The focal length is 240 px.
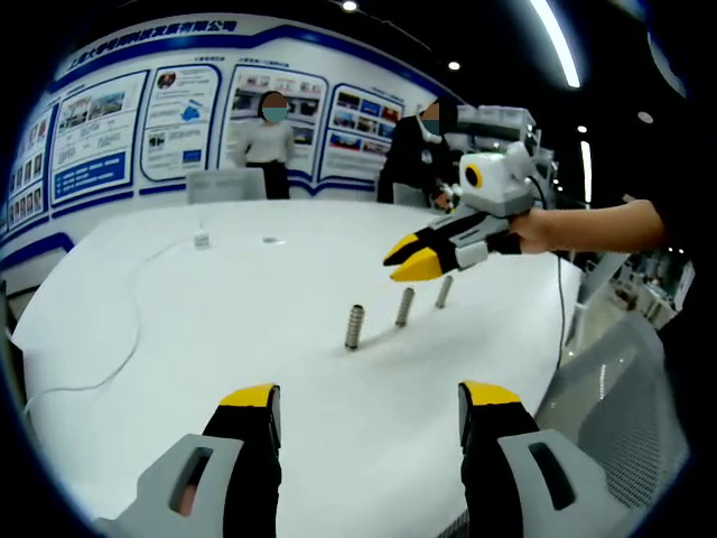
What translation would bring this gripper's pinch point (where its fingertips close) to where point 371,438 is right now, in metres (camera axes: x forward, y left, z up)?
(0.054, -0.002, -0.083)

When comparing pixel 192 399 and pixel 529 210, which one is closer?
pixel 192 399

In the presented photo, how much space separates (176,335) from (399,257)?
287 mm

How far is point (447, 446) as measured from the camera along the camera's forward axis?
0.17 metres

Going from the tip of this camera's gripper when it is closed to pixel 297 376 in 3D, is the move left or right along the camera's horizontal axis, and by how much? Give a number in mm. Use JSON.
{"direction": "left", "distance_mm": 72}

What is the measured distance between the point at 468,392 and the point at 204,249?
1.743ft

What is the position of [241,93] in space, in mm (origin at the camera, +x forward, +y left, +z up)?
(1396, 1072, 1569)

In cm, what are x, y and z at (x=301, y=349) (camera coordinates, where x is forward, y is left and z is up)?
(25.5, 7.2, -8.5)

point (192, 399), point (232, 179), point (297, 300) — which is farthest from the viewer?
point (232, 179)

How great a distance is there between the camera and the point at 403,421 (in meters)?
0.19

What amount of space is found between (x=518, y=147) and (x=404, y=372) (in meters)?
0.27

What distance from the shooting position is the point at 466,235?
22.4 cm

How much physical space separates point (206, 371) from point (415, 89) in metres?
3.33

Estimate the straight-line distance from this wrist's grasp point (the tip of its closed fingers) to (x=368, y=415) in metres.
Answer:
0.10

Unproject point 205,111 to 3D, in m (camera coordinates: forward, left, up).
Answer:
(1.297, 1.344, 1.374)

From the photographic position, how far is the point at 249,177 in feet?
3.35

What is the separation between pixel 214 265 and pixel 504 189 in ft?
1.54

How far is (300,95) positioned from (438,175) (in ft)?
4.98

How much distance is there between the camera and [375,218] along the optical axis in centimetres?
97.6

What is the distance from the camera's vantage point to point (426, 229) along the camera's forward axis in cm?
26.7

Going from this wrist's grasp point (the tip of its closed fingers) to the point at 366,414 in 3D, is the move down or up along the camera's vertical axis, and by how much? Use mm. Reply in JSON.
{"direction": "down", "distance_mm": 70}

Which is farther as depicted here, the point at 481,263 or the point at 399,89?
the point at 399,89

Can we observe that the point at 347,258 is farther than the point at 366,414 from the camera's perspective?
Yes

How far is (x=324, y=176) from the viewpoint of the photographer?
2.29 m

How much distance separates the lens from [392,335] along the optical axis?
1.006 feet

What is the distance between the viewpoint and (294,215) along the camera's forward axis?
31.39 inches

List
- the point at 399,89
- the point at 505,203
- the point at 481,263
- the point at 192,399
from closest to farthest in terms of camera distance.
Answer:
the point at 192,399 → the point at 505,203 → the point at 481,263 → the point at 399,89
